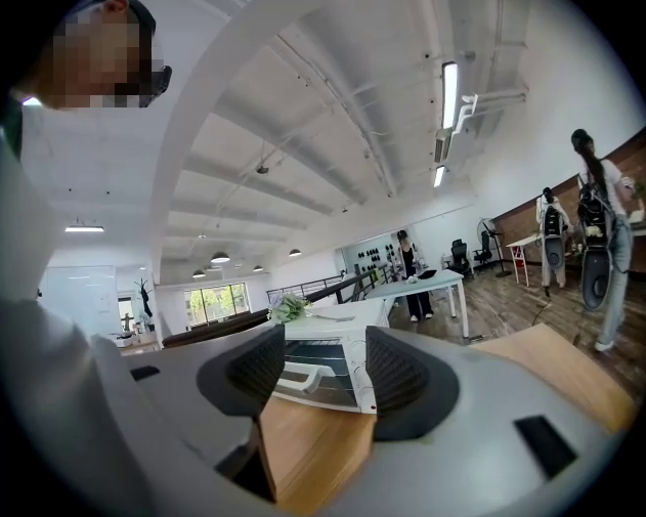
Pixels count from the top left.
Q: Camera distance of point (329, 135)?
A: Measured from the camera, point (329, 135) is 253 cm away.
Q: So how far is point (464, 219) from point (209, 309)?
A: The distance from point (464, 219) to point (209, 309) is 1110 cm.
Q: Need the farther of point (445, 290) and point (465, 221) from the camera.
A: When point (445, 290) and point (465, 221) are compared by camera distance, the farther is point (465, 221).
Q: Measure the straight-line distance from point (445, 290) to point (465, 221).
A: The real-world distance between point (445, 290) and point (465, 221) is approximately 284 cm.
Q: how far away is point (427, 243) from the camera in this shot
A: The image puts point (427, 243) at a depth of 505 cm.
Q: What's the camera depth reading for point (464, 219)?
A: Measured from the camera, point (464, 219) is 416 cm away.
